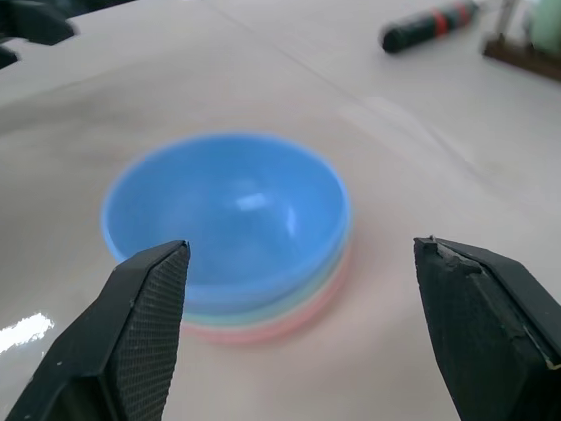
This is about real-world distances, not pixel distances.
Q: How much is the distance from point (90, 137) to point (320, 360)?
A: That's roughly 31.1 centimetres.
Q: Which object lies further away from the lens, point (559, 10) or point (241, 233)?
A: Point (559, 10) lies farther out.
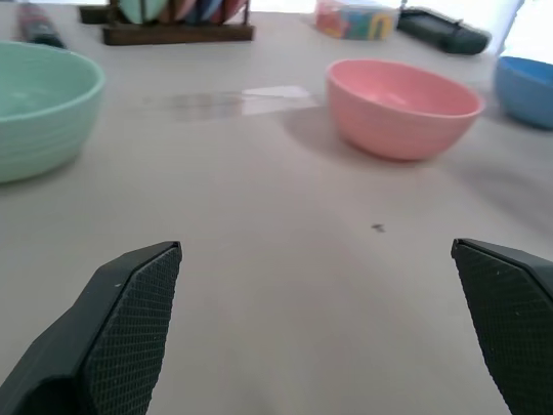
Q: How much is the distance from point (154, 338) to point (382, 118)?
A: That's roughly 27.2 centimetres.
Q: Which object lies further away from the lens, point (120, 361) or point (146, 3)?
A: Point (146, 3) lies farther out.
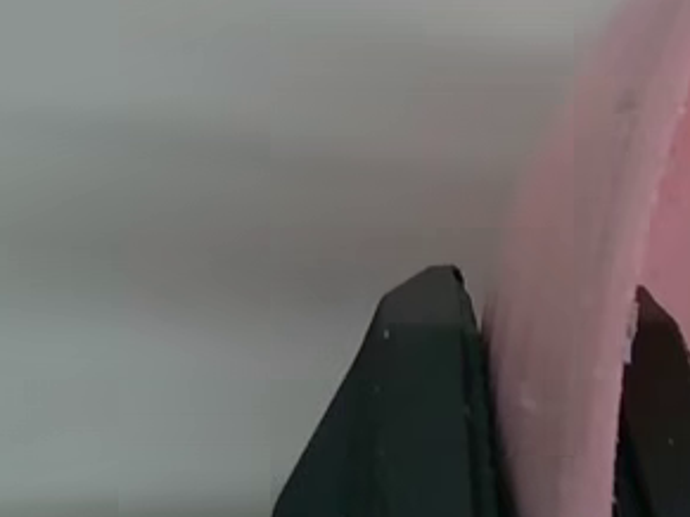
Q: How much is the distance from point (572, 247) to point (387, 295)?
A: That's roughly 2.2 centimetres.
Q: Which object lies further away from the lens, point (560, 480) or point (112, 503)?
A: Point (112, 503) lies farther out.
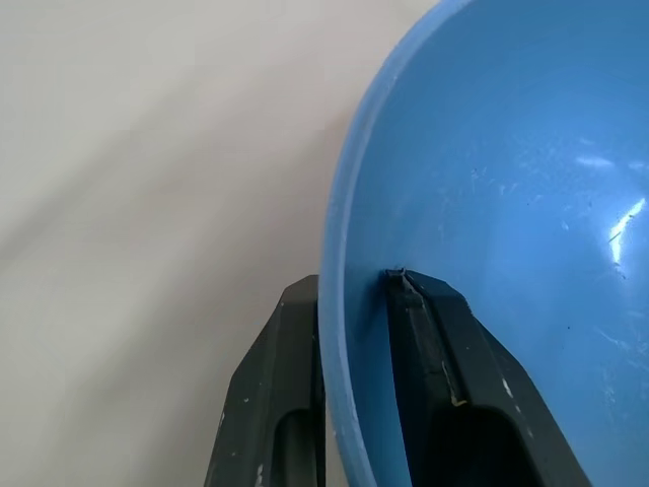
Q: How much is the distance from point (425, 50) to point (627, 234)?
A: That's roughly 9.7 centimetres.
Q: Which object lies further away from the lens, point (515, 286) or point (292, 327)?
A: Point (515, 286) lies farther out.
